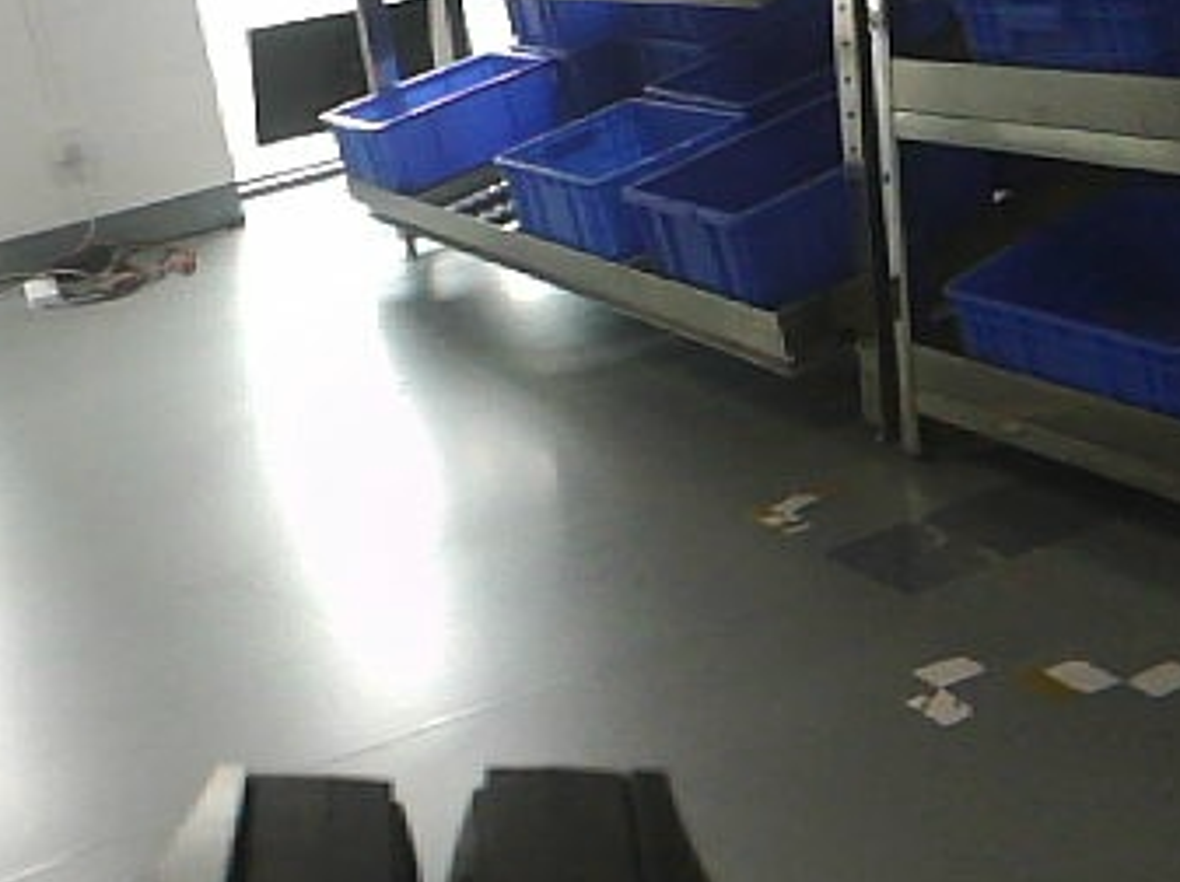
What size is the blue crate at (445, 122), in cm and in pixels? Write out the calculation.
Real size ≈ 50.9 cm
Endpoints: (344, 163), (555, 78)
Size in the image = √((555 − 344)² + (163 − 78)²) = 227 px
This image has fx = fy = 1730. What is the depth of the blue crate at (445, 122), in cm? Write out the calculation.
Depth = focal length × real size / size in the image = 1730 × 50.9 / 227 = 387.9 cm
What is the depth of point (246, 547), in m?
2.67
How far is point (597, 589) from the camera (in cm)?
230.0
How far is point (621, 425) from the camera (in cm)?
285.1
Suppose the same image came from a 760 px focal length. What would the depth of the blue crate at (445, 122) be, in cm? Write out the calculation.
Depth = focal length × real size / size in the image = 760 × 50.9 / 227 = 170.4 cm
